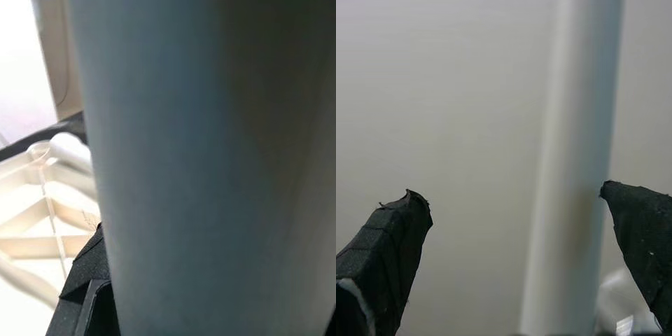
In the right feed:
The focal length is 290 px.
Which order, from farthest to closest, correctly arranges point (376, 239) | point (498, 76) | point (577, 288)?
point (498, 76)
point (577, 288)
point (376, 239)

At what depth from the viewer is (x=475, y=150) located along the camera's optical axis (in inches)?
19.95

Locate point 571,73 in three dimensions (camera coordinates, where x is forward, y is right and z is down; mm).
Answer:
(111, 26, -37)

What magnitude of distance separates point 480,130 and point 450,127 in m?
0.053

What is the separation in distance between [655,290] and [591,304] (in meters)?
0.040

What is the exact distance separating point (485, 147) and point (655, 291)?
1.443ft

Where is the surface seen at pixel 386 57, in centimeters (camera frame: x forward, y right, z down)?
(49.9, -20.8, -19.4)

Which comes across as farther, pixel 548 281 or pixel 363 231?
pixel 548 281

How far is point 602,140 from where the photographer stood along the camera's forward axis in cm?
11.2

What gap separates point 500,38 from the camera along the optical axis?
1.549ft

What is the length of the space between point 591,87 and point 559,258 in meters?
0.067

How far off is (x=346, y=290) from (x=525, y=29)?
481 millimetres

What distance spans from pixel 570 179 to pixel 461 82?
422 millimetres

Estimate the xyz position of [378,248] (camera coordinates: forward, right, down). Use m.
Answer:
(0.068, -0.030, 0.019)

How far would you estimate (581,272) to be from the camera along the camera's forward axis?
108 millimetres

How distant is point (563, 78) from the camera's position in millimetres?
111

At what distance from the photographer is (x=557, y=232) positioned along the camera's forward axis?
0.362 feet

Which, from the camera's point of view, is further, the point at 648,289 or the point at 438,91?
the point at 438,91

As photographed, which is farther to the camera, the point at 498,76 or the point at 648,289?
the point at 498,76

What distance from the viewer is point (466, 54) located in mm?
483

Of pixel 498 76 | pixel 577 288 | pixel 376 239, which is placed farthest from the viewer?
pixel 498 76

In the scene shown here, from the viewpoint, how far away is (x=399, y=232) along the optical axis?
78 millimetres

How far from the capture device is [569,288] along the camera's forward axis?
0.106 metres
